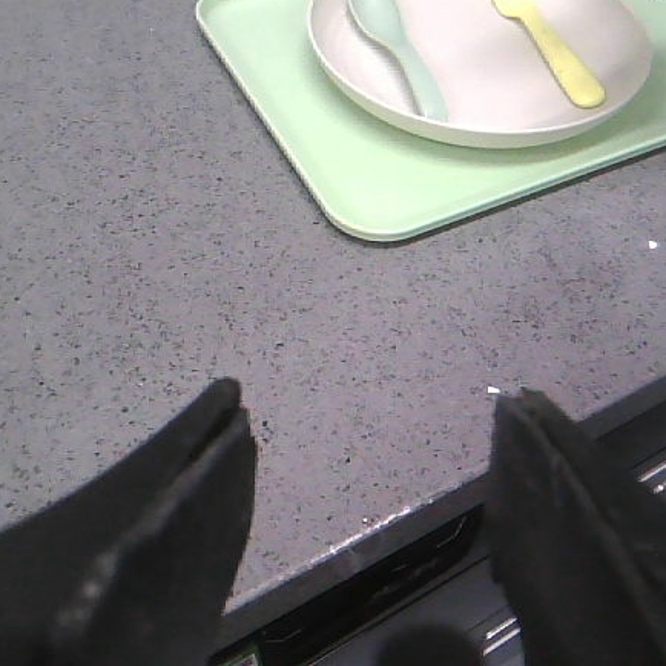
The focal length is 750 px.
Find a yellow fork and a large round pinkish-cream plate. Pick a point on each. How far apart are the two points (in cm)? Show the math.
Yellow fork: pixel (513, 2), depth ~ 55.5 cm
Large round pinkish-cream plate: pixel (505, 102), depth ~ 48.0 cm
Gap across the image ~ 9.0 cm
Depth gap = 55.5 - 48.0 = 7.5 cm
Straight-line distance = sqrt(gap across the image**2 + depth gap**2) = sqrt(9.0**2 + 7.5**2) = 11.7 cm
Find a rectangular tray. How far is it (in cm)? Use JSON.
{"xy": [385, 183], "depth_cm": 42.7}
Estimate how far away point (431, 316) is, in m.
0.370
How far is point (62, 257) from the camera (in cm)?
37.9
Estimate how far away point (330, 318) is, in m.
0.365
